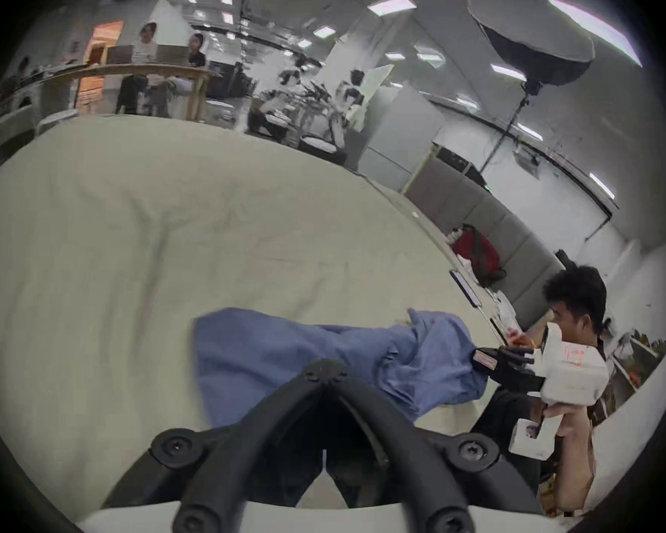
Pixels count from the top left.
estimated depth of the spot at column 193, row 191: 320 mm
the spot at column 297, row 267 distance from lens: 312 mm
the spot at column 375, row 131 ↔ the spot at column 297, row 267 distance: 3253 mm
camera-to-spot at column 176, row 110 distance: 1438 mm
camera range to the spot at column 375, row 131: 2761 mm
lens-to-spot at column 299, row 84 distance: 2501 mm
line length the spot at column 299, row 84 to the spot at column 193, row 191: 3476 mm
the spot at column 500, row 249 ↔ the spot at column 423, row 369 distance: 938 mm
